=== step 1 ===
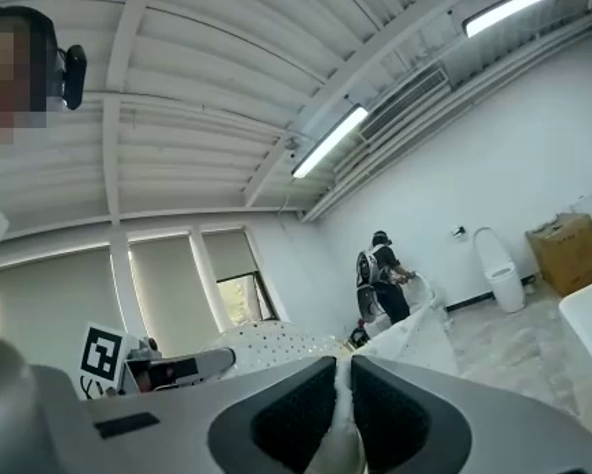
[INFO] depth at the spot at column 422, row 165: 2.7 meters
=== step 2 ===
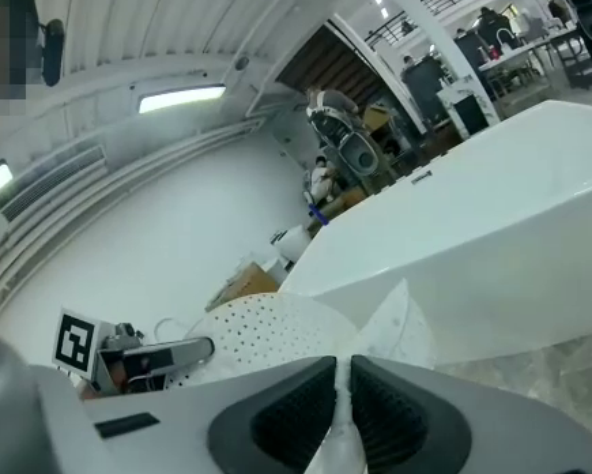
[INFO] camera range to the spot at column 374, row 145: 2.1 meters
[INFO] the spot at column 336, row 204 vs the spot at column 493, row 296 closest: The spot at column 493, row 296
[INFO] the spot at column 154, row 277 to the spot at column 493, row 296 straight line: 3.2 meters
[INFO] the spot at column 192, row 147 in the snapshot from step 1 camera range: 2.1 meters
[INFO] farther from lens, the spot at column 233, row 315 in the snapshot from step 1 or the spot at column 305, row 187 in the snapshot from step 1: The spot at column 305, row 187 in the snapshot from step 1
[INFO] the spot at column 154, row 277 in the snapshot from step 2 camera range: 2.5 meters
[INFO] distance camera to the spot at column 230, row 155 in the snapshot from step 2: 4.1 meters
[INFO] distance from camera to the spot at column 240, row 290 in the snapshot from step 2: 2.2 meters
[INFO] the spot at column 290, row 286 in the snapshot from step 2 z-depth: 1.0 meters
